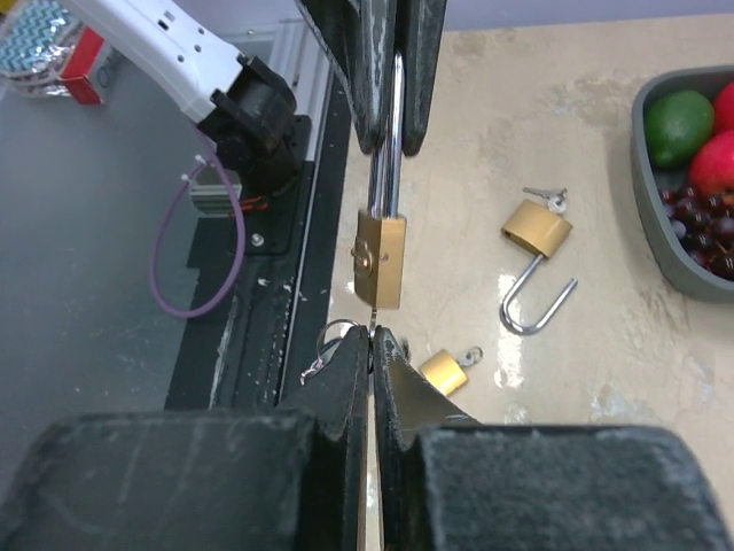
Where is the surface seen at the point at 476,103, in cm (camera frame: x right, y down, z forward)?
(12.4, -22.1, 55.7)

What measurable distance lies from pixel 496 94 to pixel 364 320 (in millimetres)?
333

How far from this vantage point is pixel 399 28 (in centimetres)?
11.8

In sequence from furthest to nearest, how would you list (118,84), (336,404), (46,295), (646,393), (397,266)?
(118,84) > (46,295) > (646,393) > (397,266) > (336,404)

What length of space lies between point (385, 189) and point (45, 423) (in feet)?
1.616

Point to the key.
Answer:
(375, 316)

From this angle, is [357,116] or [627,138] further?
[627,138]

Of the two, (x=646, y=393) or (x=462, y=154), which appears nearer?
(x=646, y=393)

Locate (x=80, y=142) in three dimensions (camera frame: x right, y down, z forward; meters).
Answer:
(-0.406, -0.192, 0.613)

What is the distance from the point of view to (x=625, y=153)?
498mm

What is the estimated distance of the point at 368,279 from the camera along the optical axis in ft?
0.432

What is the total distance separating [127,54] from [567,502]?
0.463m

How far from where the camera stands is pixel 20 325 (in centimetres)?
50.1

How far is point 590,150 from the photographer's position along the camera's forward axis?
19.92 inches

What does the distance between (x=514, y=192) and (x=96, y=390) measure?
1.593 feet

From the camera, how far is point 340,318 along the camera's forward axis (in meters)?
0.461

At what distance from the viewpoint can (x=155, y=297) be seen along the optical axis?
49.2 centimetres

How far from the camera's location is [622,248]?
1.482 feet
